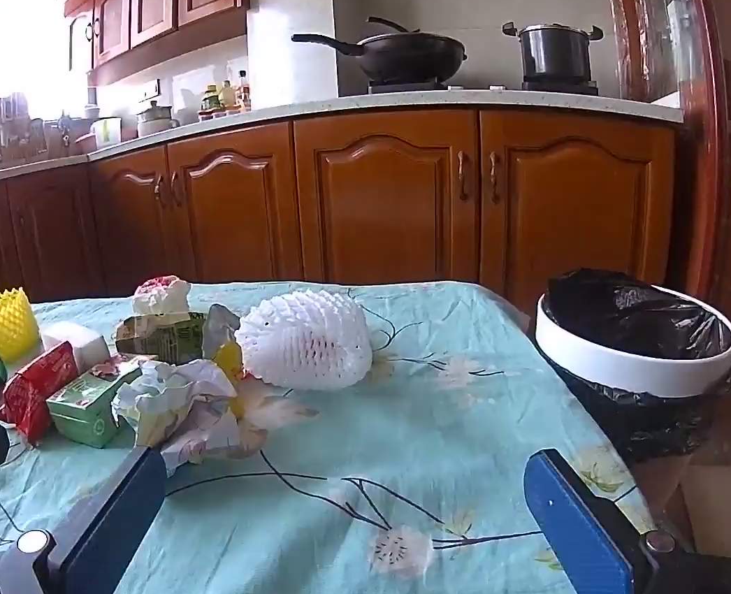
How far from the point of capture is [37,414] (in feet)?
0.750

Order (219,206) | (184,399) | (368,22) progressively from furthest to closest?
1. (368,22)
2. (219,206)
3. (184,399)

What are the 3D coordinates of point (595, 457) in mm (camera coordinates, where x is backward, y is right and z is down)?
(-193, 123, 82)

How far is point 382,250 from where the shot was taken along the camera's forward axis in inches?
40.93

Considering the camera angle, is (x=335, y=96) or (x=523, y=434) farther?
(x=335, y=96)

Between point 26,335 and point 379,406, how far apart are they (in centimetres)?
41.2

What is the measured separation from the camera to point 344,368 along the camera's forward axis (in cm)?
27.2

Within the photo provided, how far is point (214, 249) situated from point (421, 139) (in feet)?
2.267

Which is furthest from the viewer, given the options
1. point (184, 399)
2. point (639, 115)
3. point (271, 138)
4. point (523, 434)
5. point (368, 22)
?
point (368, 22)

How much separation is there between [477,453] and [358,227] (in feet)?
2.853

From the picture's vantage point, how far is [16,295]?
1.266 ft

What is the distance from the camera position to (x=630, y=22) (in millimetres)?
962

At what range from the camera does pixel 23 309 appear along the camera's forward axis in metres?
0.378

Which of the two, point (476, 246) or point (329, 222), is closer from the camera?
point (476, 246)

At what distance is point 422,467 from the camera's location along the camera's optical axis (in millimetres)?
206

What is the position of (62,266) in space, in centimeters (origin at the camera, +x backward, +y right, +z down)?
(-125.5, -107.2, -12.7)

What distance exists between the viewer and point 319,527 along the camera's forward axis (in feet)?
0.560

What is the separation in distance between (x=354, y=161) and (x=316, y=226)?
20.0cm

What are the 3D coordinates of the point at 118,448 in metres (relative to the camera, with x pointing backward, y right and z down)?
(-0.228, -0.156, 0.094)

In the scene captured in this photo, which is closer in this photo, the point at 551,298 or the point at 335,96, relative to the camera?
the point at 551,298

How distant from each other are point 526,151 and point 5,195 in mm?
1521

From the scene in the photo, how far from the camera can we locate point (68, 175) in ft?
4.073

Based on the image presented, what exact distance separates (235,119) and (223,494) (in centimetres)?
106.1
